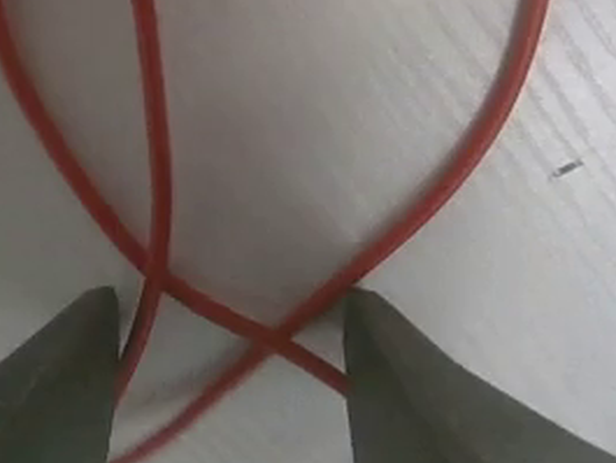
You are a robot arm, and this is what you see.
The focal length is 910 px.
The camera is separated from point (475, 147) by 0.145 m.
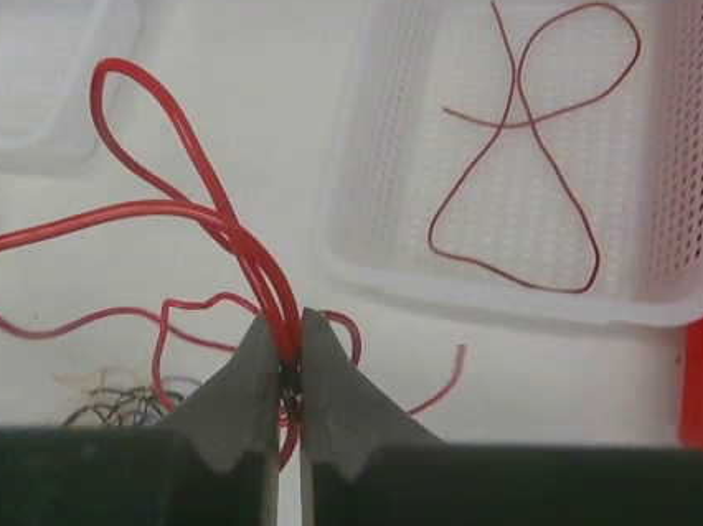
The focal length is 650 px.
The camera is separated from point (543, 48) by 0.598 m.
